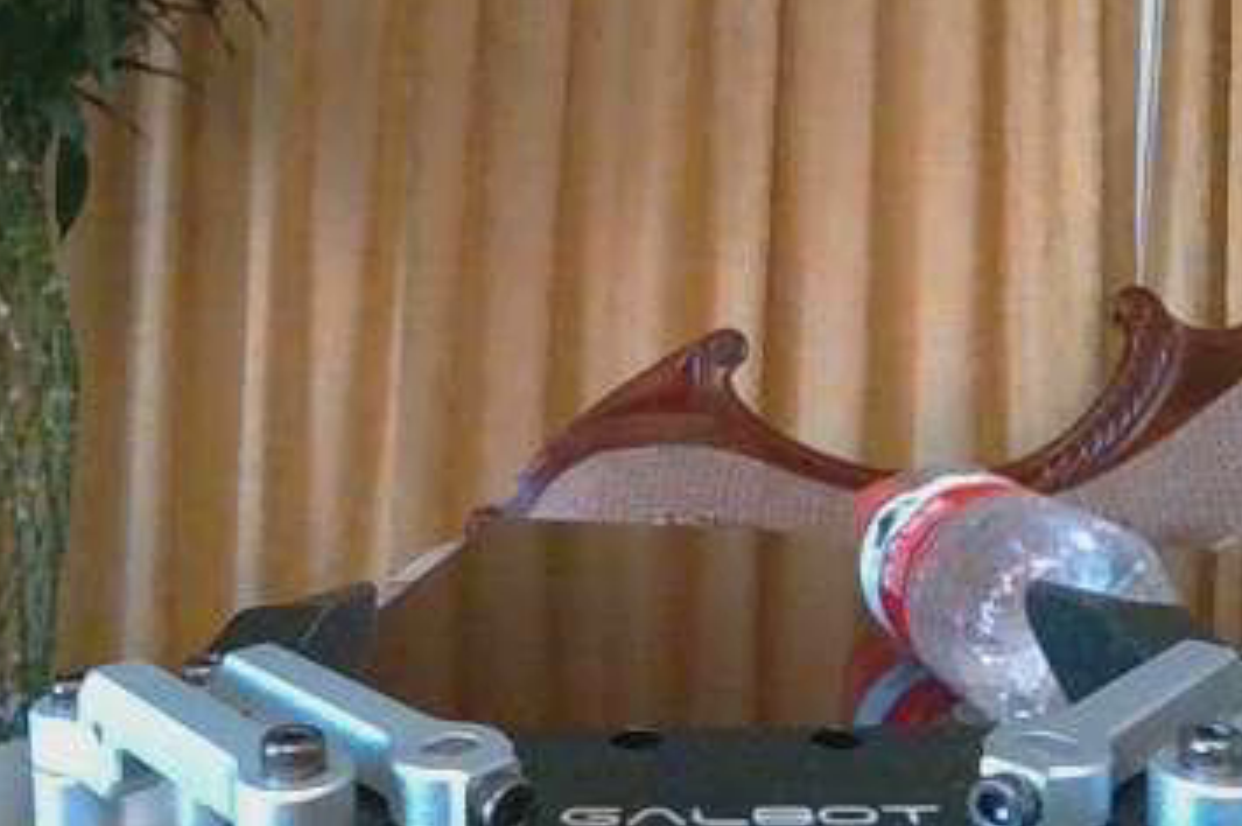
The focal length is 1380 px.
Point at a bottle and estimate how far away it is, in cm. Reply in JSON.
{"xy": [960, 544], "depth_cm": 42.2}
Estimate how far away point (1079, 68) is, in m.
2.349
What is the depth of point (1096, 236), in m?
2.339
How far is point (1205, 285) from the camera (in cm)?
234.3
